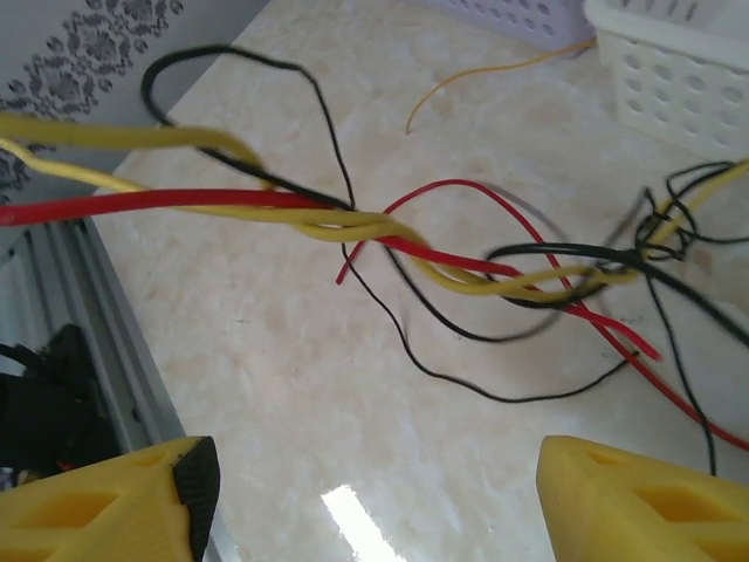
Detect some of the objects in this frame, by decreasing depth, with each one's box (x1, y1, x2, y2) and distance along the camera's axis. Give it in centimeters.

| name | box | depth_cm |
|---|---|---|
| black wire | [385, 248, 562, 343] | 23.2 |
| black wire | [666, 160, 736, 197] | 22.1 |
| black wire | [666, 162, 749, 245] | 21.6 |
| black wire | [645, 276, 717, 475] | 18.6 |
| white plastic basket | [586, 0, 749, 159] | 18.5 |

